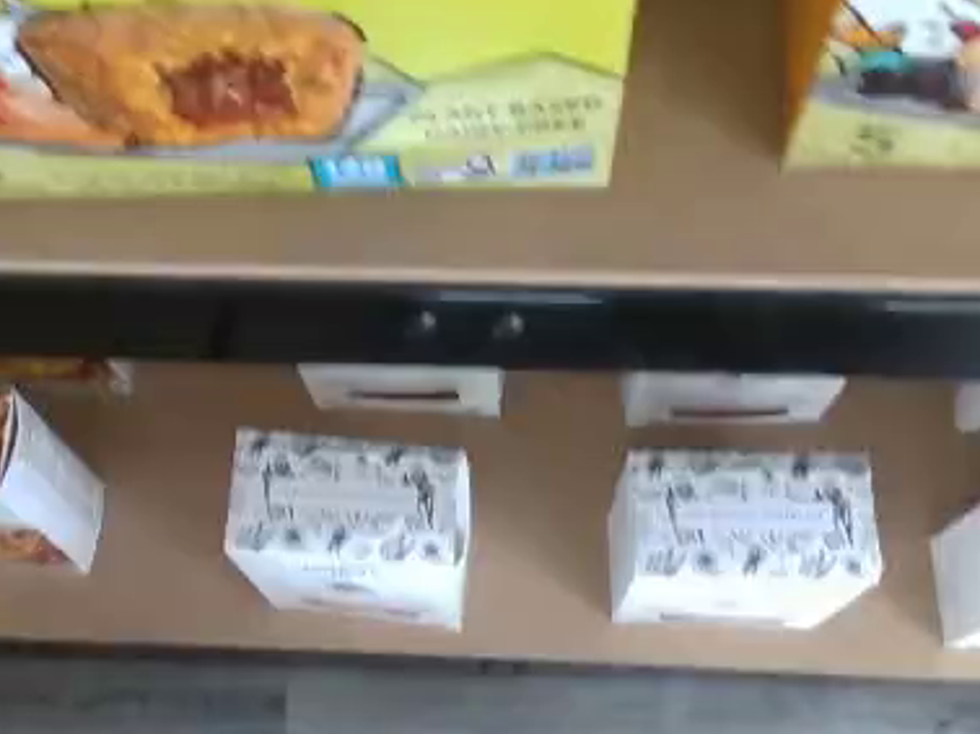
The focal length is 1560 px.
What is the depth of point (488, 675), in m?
1.034
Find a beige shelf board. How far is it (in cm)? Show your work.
Location: (164, 587)
Opposite edges: (362, 651), (371, 415)
Apparent span = √((371 − 362)² + (651 − 415)²) = 236 px
Real span ≈ 15.2 cm
Distance = focal length × real span / apparent span = 1560 × 15.2 / 236 = 100.5 cm
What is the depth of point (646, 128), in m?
0.356
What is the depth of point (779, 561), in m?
0.787
